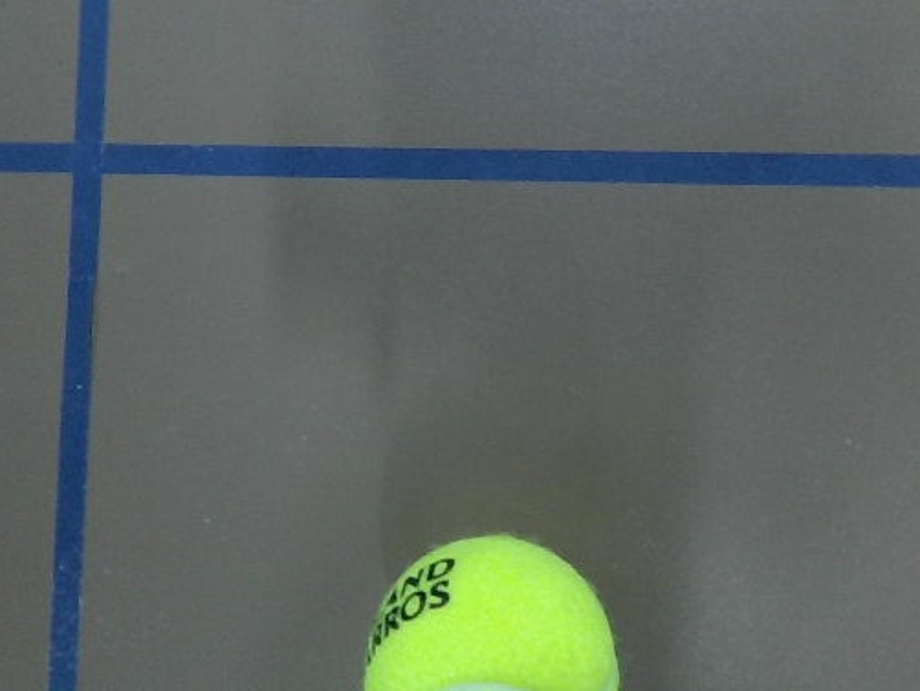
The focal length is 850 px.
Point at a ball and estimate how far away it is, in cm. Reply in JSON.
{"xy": [488, 622], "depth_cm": 21.3}
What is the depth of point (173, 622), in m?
0.281
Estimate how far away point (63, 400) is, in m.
0.285
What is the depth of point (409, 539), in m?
0.275
